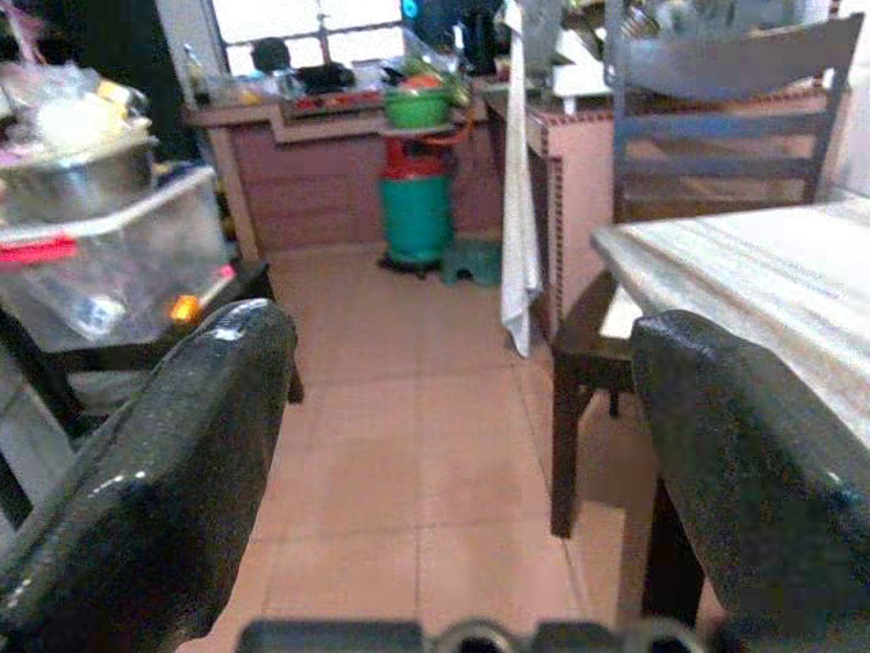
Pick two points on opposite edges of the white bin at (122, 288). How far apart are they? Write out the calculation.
True span ≈ 22.7 cm
Endpoints: (101, 218), (139, 342)
Span in pixels = √((139 - 101)² + (342 - 218)²) = 130 px
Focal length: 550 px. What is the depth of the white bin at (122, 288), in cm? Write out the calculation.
Depth = focal length · true span / span in pixels = 550 · 22.7 / 130 = 96.0 cm
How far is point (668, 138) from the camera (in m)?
1.011
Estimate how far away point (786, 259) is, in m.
0.376
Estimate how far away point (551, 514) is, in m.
1.010
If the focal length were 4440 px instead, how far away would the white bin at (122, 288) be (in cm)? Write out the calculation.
Depth = focal length · true span / span in pixels = 4440 · 22.7 / 130 = 775.3 cm
